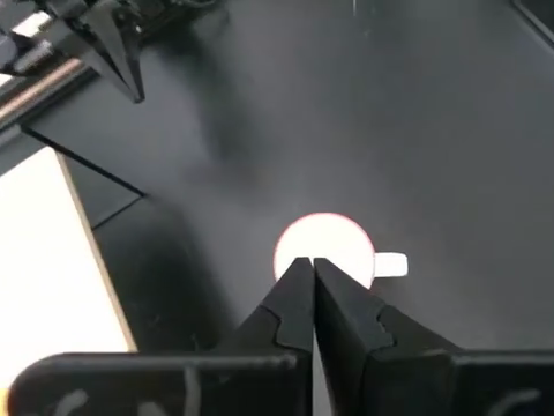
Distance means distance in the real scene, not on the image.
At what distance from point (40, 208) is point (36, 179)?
31 mm

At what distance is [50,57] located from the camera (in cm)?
35.7

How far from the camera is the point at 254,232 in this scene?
445 mm

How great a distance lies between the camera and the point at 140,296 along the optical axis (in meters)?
0.460

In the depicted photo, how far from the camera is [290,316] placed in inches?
2.72

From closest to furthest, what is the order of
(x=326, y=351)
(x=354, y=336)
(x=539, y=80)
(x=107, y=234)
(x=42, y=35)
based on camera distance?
(x=354, y=336) → (x=326, y=351) → (x=42, y=35) → (x=539, y=80) → (x=107, y=234)

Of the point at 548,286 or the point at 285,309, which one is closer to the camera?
the point at 285,309

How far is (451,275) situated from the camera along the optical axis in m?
0.380

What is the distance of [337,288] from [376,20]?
18.96 inches

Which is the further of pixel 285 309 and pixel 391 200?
pixel 391 200

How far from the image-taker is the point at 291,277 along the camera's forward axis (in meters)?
0.090

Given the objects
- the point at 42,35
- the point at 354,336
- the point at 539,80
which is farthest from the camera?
the point at 539,80

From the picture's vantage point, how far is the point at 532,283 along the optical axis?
360 millimetres

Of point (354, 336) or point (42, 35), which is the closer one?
point (354, 336)

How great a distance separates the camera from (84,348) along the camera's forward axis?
0.305 metres

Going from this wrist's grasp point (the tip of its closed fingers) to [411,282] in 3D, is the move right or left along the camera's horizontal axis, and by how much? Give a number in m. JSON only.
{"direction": "right", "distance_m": 0.130}

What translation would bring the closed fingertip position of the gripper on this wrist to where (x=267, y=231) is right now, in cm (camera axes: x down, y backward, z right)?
(0.8, -33.2, -2.2)

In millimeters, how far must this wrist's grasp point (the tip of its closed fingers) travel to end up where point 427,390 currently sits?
69

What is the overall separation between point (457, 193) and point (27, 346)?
0.438m

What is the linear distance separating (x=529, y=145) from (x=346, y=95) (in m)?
0.206

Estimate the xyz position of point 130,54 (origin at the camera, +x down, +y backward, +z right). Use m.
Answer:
(-0.140, -0.341, -0.134)

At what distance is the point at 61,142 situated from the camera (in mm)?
549

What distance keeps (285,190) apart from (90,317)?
0.802 ft

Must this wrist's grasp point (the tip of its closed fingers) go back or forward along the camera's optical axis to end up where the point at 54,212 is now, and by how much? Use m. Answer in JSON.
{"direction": "forward", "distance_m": 0.237}

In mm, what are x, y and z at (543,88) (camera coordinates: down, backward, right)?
(-130, -404, 290)

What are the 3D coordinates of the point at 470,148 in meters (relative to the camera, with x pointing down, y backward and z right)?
(-0.065, -0.407, 0.212)

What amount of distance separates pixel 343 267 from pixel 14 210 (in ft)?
1.033
